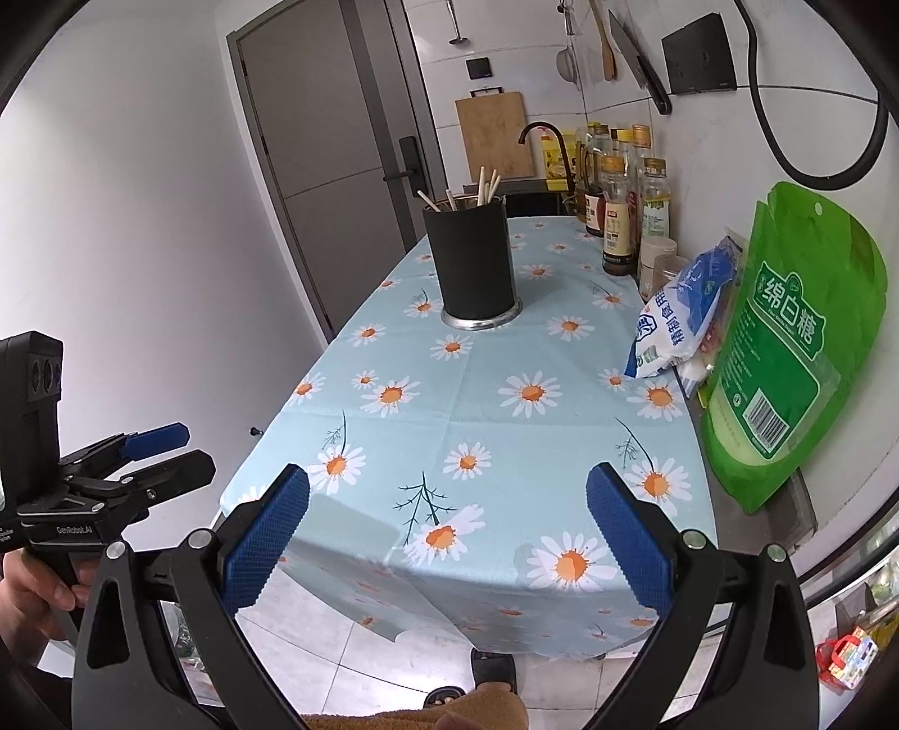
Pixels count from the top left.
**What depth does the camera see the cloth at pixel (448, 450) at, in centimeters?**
31.1 cm

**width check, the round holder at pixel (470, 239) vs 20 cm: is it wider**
No

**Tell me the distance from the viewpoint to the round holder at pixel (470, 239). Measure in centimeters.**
39.1 cm

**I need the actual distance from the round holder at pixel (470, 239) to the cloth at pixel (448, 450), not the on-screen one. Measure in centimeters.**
24.5 cm

